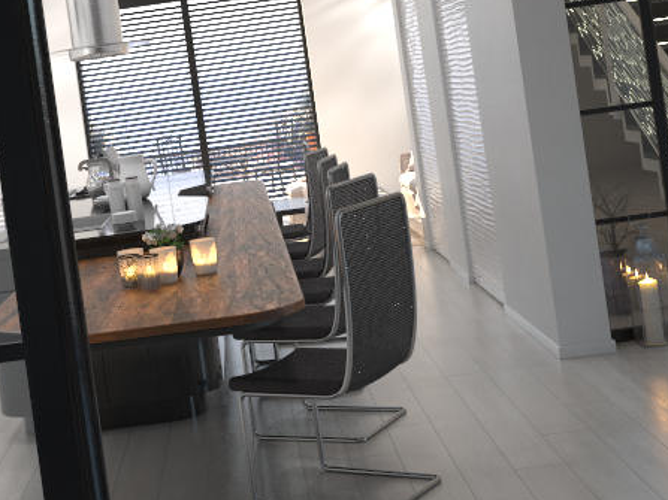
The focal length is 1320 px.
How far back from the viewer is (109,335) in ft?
12.8

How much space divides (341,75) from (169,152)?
6.86 ft

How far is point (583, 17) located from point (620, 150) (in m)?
0.66

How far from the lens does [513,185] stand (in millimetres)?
6852

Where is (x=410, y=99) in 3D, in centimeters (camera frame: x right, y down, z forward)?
(58, -116, 1025)

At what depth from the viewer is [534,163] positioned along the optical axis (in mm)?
6291

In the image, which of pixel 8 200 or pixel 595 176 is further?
pixel 595 176

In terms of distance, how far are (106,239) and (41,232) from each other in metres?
3.78

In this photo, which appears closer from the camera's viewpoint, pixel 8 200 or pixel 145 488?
pixel 8 200

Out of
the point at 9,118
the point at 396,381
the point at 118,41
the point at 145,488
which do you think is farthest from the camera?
the point at 118,41

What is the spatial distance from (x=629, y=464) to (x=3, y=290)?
3205 mm

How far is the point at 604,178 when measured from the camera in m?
6.52

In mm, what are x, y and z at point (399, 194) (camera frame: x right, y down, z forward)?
(224, -193, 4655)

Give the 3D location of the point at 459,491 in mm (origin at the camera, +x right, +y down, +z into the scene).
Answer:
(409, 802, 4676)

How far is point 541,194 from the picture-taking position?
248 inches

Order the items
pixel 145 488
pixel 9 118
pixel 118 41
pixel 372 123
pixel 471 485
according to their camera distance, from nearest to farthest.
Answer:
pixel 9 118
pixel 471 485
pixel 145 488
pixel 118 41
pixel 372 123

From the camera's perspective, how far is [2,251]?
201 cm

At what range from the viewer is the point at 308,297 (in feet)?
20.3

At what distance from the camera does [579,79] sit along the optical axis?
6.45 m

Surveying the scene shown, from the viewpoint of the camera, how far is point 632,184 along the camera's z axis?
653cm

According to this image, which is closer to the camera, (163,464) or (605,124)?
(163,464)

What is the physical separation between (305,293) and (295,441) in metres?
0.92

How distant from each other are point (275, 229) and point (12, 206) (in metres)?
4.02
